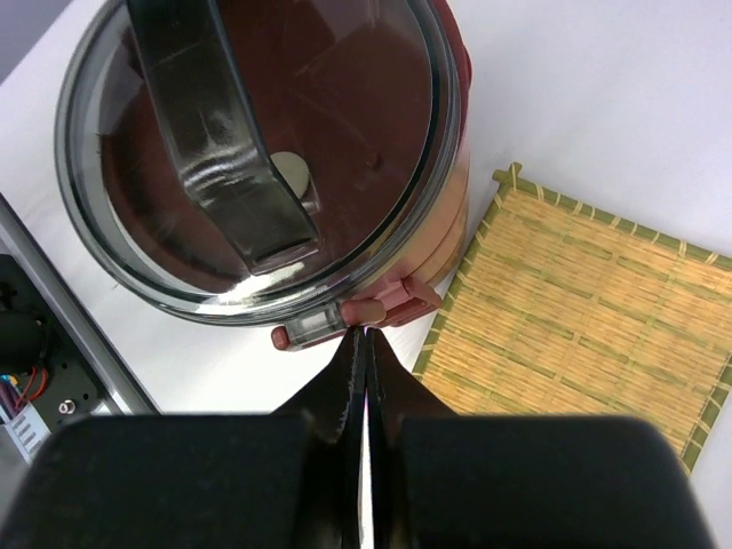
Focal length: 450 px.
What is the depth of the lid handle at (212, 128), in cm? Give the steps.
Real size ≈ 2.4 cm
Edges: (167, 149), (253, 111)
Size in pixels = sqrt((253 - 167)^2 + (149 - 111)^2) = 94 px
Distance from the camera = focal length * real size / size in pixels = 450 * 2.4 / 94 = 11.5 cm
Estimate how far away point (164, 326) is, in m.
0.432
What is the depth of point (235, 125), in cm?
11.4
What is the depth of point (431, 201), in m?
0.148
